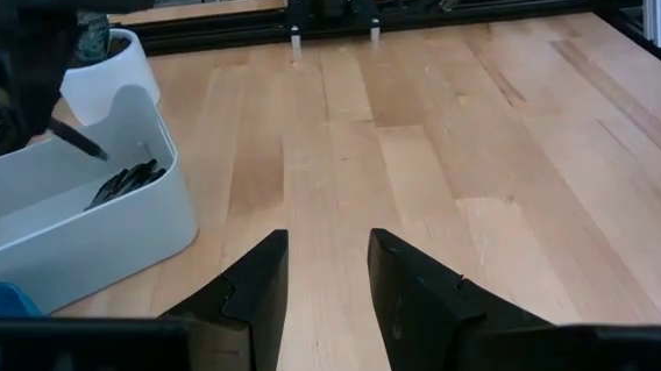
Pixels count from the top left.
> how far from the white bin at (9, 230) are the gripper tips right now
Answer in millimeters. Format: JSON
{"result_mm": 340}
